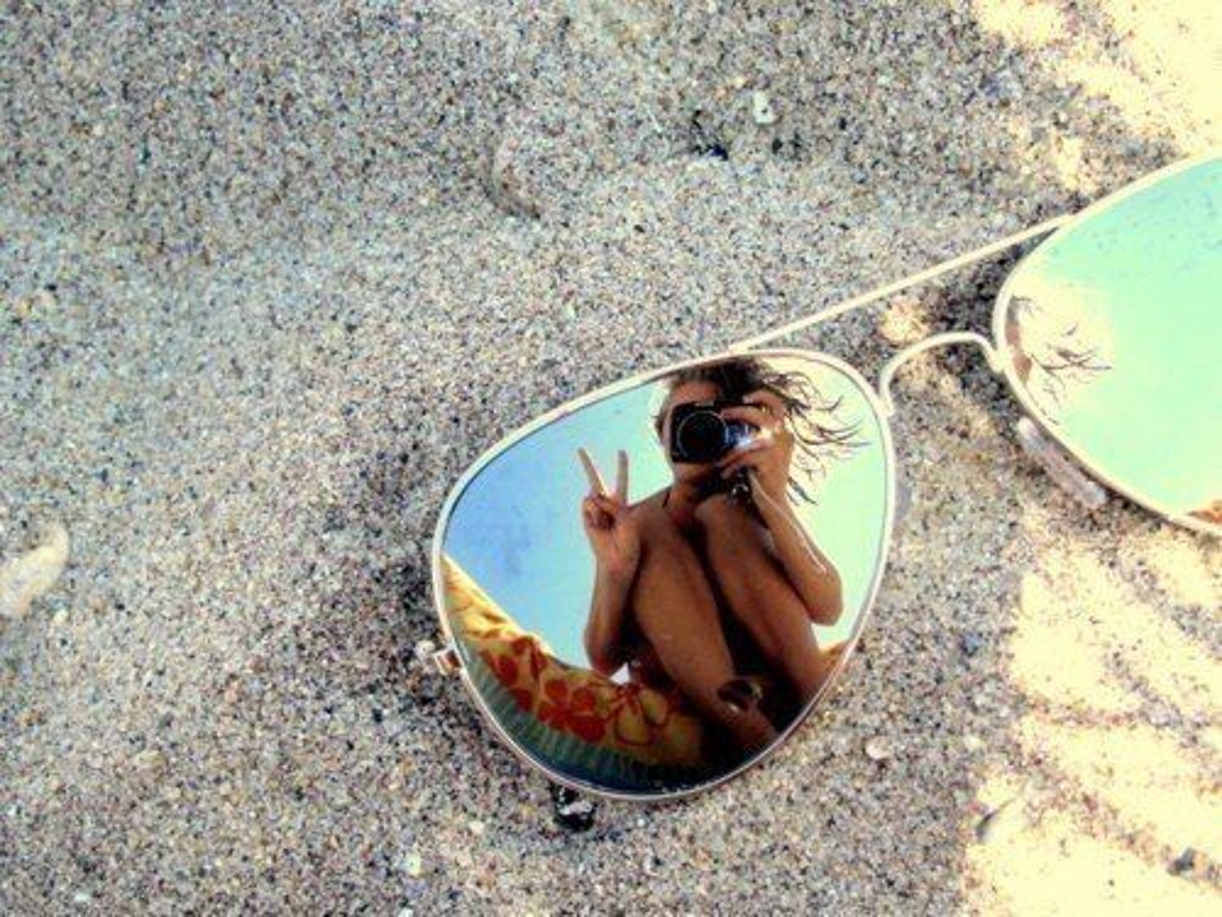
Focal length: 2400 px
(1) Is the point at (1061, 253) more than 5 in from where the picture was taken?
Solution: Yes
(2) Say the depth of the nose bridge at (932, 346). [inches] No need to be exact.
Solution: 12 in
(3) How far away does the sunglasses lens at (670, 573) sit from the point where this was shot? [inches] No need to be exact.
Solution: 11 in
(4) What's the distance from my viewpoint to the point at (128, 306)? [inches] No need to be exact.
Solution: 12 in
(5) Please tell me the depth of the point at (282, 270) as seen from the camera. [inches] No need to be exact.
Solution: 12 in
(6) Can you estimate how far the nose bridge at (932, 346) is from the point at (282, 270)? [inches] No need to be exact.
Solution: 3 in
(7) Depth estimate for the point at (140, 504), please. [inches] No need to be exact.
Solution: 12 in
